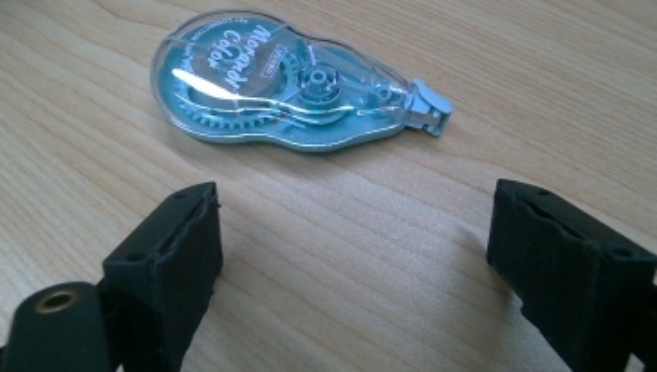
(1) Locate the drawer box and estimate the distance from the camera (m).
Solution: I can't find the drawer box in this picture.
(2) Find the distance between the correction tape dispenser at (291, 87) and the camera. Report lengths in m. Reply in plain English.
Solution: The camera is 0.117 m from the correction tape dispenser at (291, 87).
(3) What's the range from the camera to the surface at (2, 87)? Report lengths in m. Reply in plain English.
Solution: 0.133 m.
